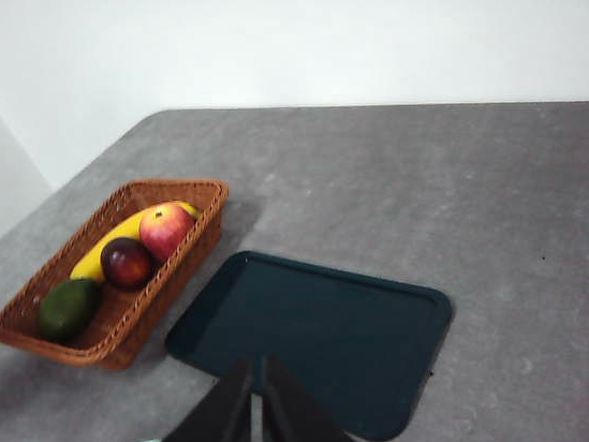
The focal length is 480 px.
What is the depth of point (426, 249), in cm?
52.9
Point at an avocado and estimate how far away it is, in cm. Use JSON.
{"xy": [68, 307], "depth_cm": 56.1}
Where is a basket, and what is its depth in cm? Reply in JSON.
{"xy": [191, 251], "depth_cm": 59.1}
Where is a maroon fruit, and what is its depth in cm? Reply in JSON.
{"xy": [128, 261], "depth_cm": 58.4}
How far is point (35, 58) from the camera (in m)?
1.118
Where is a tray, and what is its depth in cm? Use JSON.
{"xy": [333, 333], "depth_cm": 48.1}
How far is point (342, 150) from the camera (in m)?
0.727
